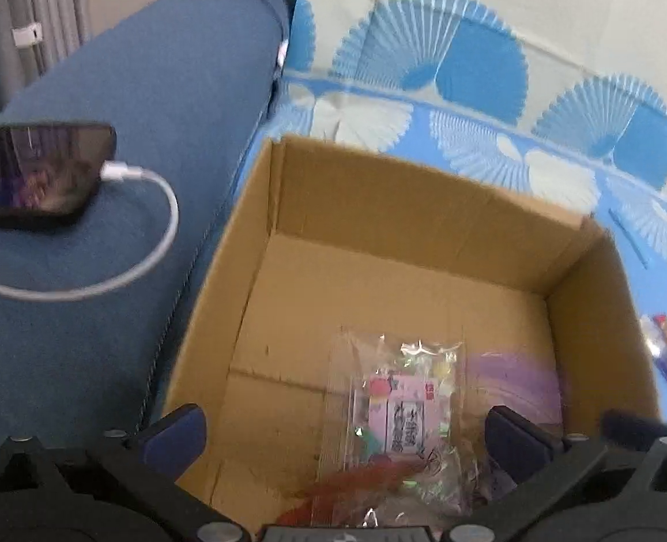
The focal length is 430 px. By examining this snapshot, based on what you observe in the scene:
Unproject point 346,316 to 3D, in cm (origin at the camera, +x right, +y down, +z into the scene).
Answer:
(1.0, 3.5, 32.6)

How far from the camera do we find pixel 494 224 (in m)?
0.319

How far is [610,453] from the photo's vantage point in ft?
0.259

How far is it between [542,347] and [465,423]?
118mm

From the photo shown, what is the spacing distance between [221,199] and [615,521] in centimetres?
33.4

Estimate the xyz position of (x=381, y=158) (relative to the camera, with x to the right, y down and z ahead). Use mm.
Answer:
(33, -79, 293)

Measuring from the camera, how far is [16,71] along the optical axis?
0.477 metres

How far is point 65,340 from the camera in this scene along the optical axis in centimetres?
17.3

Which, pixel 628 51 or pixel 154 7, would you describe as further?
pixel 628 51

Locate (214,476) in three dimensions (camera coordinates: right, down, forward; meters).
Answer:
(-0.076, 0.127, 0.239)

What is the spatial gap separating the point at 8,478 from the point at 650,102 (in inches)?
29.42

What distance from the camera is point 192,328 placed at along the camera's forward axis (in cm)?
18.8

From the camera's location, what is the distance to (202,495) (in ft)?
0.745

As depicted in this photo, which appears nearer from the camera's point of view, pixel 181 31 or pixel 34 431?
pixel 34 431

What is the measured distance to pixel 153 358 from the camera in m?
0.239

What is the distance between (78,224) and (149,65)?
6.99 inches

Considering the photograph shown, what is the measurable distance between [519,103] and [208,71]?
418 millimetres

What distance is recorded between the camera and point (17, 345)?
0.504 ft

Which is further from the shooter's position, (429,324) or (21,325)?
(429,324)

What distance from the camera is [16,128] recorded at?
201 millimetres

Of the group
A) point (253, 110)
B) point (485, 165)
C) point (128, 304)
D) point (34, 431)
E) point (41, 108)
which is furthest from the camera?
point (485, 165)

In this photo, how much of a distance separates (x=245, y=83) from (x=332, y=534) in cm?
40.6

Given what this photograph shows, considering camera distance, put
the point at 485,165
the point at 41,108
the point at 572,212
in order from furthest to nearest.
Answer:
the point at 485,165
the point at 572,212
the point at 41,108
